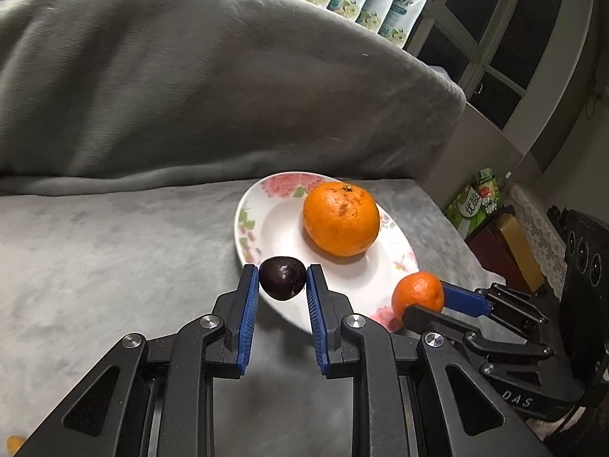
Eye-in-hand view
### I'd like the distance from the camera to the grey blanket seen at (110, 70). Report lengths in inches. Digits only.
5.8

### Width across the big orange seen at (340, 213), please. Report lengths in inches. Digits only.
2.6

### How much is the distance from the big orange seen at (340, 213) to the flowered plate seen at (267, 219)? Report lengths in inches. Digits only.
2.5

